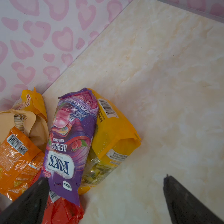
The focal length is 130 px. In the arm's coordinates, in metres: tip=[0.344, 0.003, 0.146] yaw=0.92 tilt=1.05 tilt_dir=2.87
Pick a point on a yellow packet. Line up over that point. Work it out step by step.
Yellow packet: pixel (112, 131)
Where the gripper would land: (149, 181)
Gap right in the image ≈ -0.024 m
Gap up in the image ≈ 0.061 m
Image right, in the arm's axes = (cos(yaw), sin(yaw)) = (cos(0.92), sin(0.92)) = (0.606, 0.796)
Image up, in the arm's axes = (-sin(yaw), cos(yaw)) = (-0.796, 0.606)
Move = gap right × image right + gap up × image up = -0.024 × (0.606, 0.796) + 0.061 × (-0.796, 0.606) = (-0.063, 0.018) m
New position = tip + move = (0.344, 0.003) + (-0.063, 0.018) = (0.281, 0.021) m
Length of the move = √((-0.063)² + 0.018²) = 0.066 m
Already lined up (within 0.02 m)? 0.066 ≥ 0.02, so no
